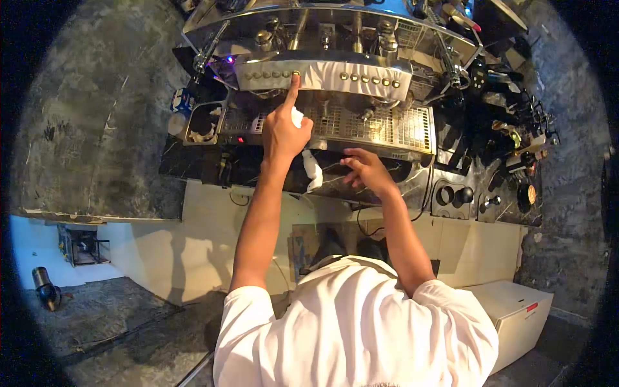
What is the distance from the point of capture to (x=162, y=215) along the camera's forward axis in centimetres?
143.2

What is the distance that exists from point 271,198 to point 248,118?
35.6 centimetres

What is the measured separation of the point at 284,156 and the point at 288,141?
0.101 feet

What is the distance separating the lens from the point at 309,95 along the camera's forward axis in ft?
1.829

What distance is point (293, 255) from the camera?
1.554 meters

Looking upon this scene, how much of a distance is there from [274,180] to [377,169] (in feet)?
0.713

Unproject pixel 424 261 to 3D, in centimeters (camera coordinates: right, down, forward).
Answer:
(24.9, 14.7, 38.3)

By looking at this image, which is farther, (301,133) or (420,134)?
(420,134)

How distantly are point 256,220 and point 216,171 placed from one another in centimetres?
48.1

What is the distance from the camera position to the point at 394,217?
1.333ft

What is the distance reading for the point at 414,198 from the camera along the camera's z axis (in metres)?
0.672

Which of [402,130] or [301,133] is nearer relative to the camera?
[301,133]

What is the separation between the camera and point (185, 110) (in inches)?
24.51

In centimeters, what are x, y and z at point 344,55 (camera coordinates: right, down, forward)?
(6.3, -29.6, 33.8)

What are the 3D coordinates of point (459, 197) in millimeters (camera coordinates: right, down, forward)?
(579, 1, 642)

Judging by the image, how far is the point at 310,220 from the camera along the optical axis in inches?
61.60

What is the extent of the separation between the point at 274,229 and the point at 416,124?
52.3 cm

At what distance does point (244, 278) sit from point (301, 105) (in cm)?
49.9

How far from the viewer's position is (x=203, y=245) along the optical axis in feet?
4.976

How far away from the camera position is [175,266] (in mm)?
1698
